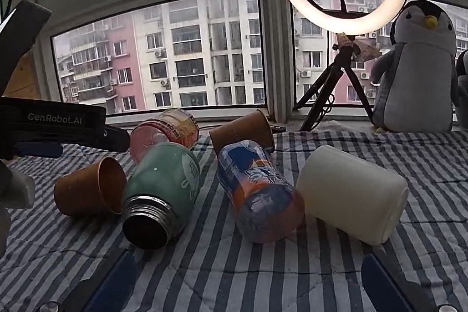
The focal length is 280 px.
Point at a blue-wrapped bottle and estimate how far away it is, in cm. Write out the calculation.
Pixel: (267, 205)
Endpoints: (231, 201), (285, 179)
Span in the image = √((285 − 231)² + (201 − 179)²) = 58 px
Actual span ≈ 5.3 cm
Distance from the camera = focal length × actual span ÷ span in the image = 280 × 5.3 ÷ 58 = 25.6 cm
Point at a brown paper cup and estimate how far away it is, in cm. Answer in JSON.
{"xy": [93, 188], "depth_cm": 28.7}
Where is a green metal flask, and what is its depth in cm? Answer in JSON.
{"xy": [161, 191], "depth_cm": 25.7}
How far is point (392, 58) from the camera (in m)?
0.490
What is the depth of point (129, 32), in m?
0.626
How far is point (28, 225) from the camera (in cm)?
30.6
